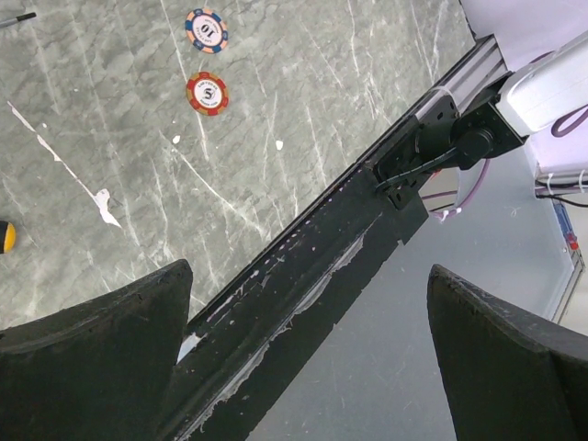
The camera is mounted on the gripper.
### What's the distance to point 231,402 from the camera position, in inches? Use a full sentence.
From the viewpoint of this photo, point 231,402 is 14.9 in away.

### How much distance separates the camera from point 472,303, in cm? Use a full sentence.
Point 472,303 sits 10.0 cm from the camera.

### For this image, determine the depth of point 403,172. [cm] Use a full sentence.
The depth of point 403,172 is 49.9 cm.

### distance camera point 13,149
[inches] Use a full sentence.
The distance between the lens and point 13,149 is 11.7 in.

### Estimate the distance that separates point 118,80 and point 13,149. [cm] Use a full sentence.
As the crow flies, point 118,80 to point 13,149 is 9.3 cm.

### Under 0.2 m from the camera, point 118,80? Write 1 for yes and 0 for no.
0

